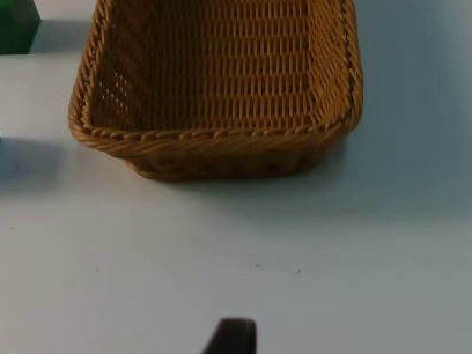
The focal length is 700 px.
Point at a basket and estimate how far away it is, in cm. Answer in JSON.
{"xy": [222, 32], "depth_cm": 61.6}
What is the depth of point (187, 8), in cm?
64.1
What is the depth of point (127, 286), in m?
0.457
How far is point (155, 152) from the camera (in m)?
0.456
